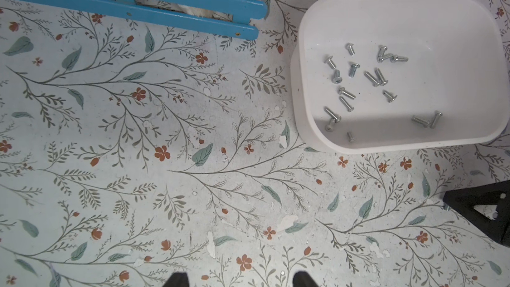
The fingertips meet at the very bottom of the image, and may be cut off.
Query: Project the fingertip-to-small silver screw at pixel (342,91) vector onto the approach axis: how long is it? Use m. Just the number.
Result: 0.234
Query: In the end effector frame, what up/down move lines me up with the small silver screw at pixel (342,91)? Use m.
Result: up by 0.043
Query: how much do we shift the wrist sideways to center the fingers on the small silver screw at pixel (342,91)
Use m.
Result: right by 0.132
